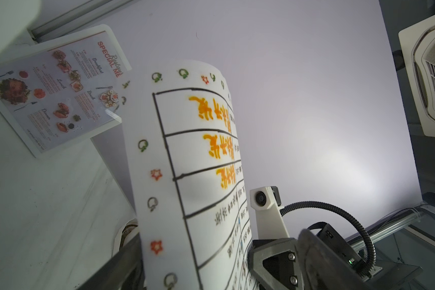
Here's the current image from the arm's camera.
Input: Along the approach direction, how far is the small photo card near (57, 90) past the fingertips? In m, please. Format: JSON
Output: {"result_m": 0.258}
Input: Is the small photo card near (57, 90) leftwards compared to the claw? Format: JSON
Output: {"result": true}
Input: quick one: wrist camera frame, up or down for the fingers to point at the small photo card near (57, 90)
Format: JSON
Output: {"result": "up"}
